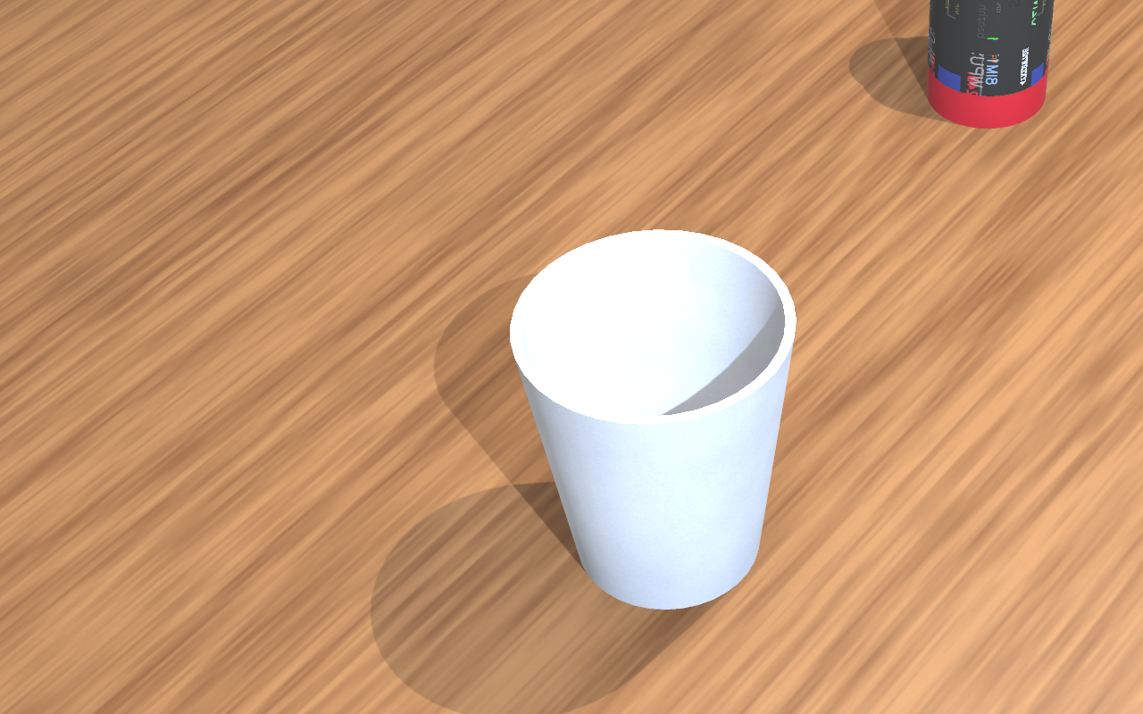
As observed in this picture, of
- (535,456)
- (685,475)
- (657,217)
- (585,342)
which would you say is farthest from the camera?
(657,217)

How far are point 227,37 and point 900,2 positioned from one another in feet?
0.898

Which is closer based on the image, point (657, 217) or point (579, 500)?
point (579, 500)

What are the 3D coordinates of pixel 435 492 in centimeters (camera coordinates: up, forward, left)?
(-4.3, 71.0, 4.4)

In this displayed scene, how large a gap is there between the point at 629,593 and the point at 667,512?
47 mm

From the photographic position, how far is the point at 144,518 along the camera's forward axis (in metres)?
0.712

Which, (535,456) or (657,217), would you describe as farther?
(657,217)

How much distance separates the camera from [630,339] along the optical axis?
67.2 centimetres

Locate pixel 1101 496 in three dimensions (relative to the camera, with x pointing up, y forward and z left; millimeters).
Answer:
(-43, 686, -164)

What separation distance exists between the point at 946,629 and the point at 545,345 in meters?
0.145

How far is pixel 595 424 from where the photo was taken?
60.1cm

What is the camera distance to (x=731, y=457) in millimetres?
617

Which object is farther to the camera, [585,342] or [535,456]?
[535,456]

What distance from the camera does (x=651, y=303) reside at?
66.5 cm

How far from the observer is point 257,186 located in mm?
832

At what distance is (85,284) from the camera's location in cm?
79.9

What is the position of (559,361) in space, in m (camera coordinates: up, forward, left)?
(-0.001, 0.658, 0.004)

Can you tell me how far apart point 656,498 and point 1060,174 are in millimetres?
257

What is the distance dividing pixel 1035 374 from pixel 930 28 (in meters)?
0.157

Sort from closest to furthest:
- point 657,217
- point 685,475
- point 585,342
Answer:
point 685,475
point 585,342
point 657,217

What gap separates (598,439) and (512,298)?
177 mm

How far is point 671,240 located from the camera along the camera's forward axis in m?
0.651

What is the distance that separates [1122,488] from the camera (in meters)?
0.688
